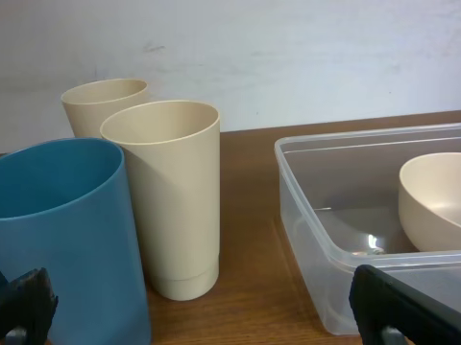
so is the blue cup located at (30, 234) left of the tool tip or what
a) No
b) Yes
b
does the container located at (340, 167) fall within 14 cm of gripper tips
a) No
b) Yes
a
Question for the scene: gripper goes 8 cm ahead in its facing direction — is the blue cup located at (30, 234) still beyond it?
a) Yes
b) No
b
